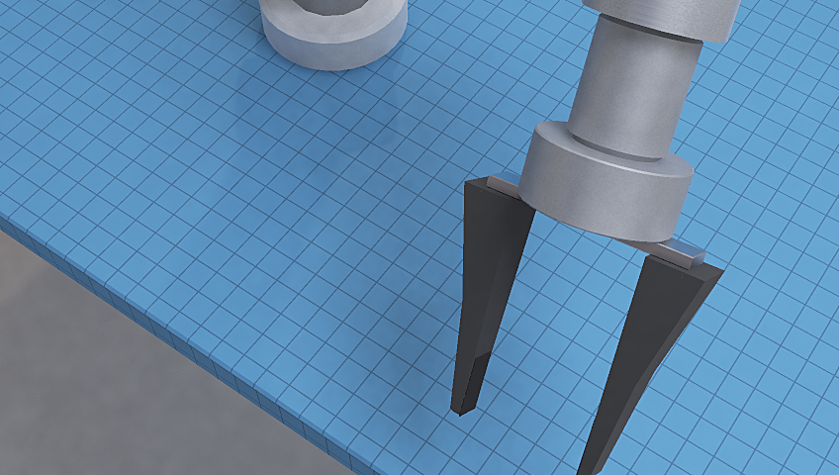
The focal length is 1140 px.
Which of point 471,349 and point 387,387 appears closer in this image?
point 471,349

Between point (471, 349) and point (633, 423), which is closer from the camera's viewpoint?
point (471, 349)

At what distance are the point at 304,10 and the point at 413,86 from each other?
0.090 meters

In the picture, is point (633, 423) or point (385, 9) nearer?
point (633, 423)

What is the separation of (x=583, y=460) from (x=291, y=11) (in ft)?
1.329

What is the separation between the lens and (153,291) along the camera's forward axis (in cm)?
69.4

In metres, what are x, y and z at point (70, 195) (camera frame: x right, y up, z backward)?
(-0.225, 0.027, -0.734)

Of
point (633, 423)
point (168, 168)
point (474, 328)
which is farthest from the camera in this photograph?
point (168, 168)

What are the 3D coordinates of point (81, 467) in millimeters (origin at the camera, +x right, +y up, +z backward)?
(-479, -326, -1615)

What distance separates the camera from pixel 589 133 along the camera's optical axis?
462 mm

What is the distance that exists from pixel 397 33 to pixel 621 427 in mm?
383

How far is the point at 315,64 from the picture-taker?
783 mm

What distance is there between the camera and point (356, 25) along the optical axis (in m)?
0.767

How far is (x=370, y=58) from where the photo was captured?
0.787 metres

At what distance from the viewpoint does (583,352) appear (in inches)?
26.33

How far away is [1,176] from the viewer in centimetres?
74.3

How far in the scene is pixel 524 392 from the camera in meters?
0.655

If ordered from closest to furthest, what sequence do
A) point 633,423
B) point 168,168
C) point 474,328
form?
point 474,328, point 633,423, point 168,168

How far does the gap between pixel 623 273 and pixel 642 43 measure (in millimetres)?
275

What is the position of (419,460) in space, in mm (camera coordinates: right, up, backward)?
(0, -124, -633)

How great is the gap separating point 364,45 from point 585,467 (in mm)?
374

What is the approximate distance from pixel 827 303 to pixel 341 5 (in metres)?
0.365

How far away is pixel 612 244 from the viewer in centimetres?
71.0
